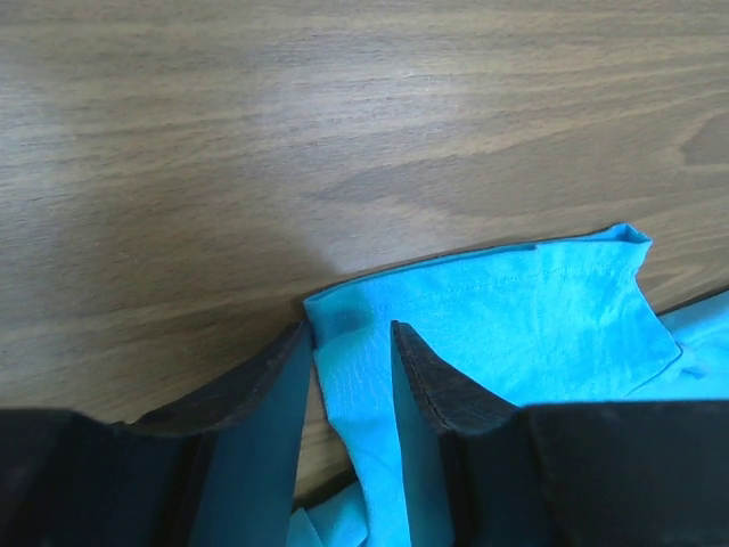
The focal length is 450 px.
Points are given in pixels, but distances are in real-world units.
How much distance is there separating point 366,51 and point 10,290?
0.115 m

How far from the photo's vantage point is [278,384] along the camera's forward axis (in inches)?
3.93

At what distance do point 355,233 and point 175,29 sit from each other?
75 mm

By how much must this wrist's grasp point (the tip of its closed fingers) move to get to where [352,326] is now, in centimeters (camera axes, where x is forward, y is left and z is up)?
(1.0, 0.0, 0.0)

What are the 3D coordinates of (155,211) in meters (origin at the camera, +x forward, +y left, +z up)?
(0.120, 0.057, 0.019)

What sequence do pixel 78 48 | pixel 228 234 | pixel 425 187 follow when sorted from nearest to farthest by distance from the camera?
1. pixel 78 48
2. pixel 228 234
3. pixel 425 187

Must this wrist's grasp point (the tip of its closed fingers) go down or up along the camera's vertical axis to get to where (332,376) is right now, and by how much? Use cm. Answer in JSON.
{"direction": "down", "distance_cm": 1.9}

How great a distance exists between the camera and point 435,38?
140 millimetres

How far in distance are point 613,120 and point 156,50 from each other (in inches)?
6.94

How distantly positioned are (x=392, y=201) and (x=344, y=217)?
0.060ft

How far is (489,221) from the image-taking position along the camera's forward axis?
6.88 inches

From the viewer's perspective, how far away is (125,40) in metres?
0.105

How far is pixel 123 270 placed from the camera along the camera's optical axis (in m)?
0.121

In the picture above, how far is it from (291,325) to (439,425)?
0.083 m

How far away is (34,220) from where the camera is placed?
4.26 inches

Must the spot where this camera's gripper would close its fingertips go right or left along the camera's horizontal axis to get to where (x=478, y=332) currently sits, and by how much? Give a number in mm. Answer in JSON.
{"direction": "right", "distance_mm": 53}

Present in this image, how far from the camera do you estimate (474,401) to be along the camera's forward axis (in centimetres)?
8.0

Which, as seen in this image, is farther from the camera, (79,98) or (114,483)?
(79,98)

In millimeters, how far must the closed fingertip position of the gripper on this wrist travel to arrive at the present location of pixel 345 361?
19

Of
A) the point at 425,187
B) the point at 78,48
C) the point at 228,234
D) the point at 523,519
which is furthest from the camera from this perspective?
the point at 425,187

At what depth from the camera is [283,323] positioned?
148 millimetres

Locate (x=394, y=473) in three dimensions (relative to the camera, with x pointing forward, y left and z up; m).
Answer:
(0.174, -0.011, -0.076)

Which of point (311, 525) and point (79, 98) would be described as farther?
point (311, 525)

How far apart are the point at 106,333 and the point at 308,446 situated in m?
0.083

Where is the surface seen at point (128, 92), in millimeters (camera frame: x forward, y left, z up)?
(108, 59, 46)

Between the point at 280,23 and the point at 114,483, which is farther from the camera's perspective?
the point at 280,23

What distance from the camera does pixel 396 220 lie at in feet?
0.509
